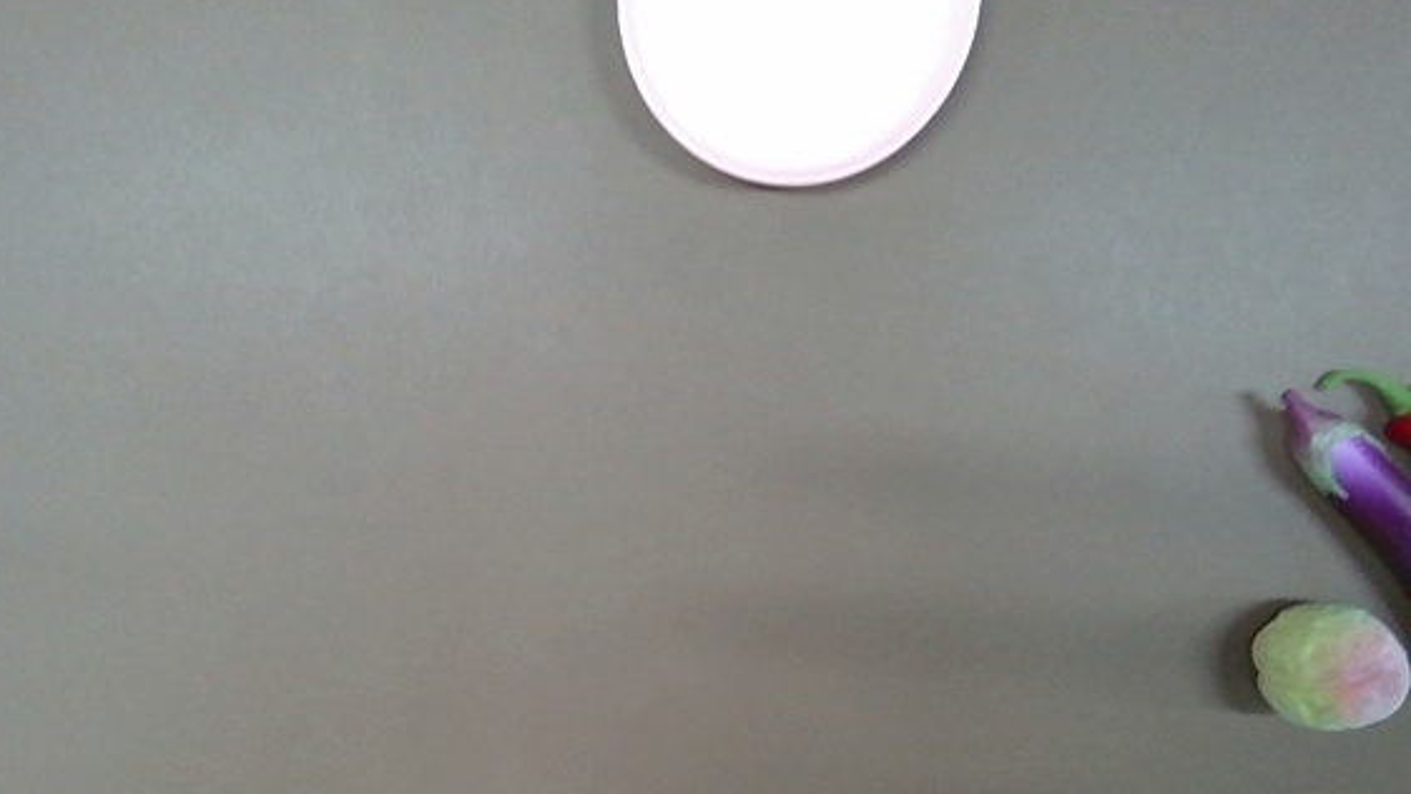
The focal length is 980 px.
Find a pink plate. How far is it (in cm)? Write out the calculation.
Position in the image: (802, 43)
Edge pixels: (626, 59), (967, 59)
Apparent size = 967 - 626 = 341 px
Real size ≈ 18.9 cm
Distance from the camera = focal length * real size / apparent size = 980 * 18.9 / 341 = 54.3 cm
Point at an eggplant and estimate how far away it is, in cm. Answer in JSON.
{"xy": [1362, 468], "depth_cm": 56.2}
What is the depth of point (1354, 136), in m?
0.559
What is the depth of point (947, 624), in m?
0.632
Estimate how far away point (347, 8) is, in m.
0.561
